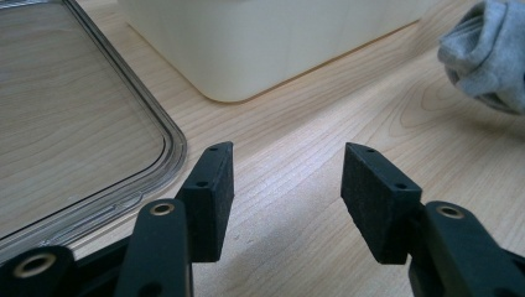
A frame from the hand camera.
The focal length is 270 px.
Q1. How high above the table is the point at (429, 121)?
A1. Its height is 0.000 m.

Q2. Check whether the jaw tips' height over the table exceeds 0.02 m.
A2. Yes

